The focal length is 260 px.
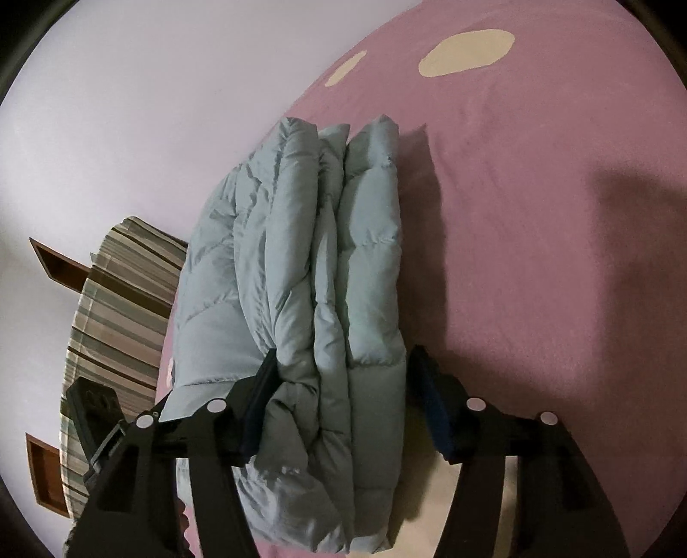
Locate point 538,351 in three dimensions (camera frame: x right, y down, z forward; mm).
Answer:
(65, 22, 71)

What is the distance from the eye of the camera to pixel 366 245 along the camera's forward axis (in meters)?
0.12

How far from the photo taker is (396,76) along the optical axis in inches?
8.95

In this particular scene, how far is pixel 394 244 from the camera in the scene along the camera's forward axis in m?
0.11

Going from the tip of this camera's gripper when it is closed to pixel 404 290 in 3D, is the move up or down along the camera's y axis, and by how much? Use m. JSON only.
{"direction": "up", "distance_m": 0.035}

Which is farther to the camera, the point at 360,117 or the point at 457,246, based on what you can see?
the point at 360,117

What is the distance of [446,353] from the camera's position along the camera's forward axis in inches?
3.99

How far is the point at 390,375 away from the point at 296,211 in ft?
0.28

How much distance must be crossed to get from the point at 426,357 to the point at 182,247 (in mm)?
1422

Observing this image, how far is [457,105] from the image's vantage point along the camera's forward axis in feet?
0.47

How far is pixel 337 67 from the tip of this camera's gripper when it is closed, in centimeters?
62.6

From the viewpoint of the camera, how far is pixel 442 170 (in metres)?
0.14

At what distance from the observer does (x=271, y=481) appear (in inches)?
2.73

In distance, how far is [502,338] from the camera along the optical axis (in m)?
0.08

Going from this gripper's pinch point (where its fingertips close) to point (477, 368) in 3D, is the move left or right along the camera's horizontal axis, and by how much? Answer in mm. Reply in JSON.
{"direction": "right", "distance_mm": 49}

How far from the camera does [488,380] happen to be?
8.4 centimetres

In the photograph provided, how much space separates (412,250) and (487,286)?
0.158ft

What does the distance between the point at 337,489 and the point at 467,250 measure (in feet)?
0.37

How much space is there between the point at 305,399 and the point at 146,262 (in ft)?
4.36

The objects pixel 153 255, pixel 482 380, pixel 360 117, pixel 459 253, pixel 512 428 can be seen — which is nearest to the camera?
pixel 512 428

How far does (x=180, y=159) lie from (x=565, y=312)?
43.42 inches

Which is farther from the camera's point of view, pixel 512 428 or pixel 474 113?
pixel 474 113

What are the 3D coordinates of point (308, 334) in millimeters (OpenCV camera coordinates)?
(-16, 20, 107)

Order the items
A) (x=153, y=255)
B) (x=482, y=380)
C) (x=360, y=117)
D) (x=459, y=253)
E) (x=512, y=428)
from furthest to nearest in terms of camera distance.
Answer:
(x=153, y=255)
(x=360, y=117)
(x=459, y=253)
(x=482, y=380)
(x=512, y=428)

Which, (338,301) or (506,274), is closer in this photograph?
(506,274)

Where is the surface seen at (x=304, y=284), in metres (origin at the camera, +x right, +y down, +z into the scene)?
(-0.019, -0.001, 0.117)

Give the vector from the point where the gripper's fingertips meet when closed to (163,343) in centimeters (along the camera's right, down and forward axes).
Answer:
(-81.8, 21.4, 83.0)
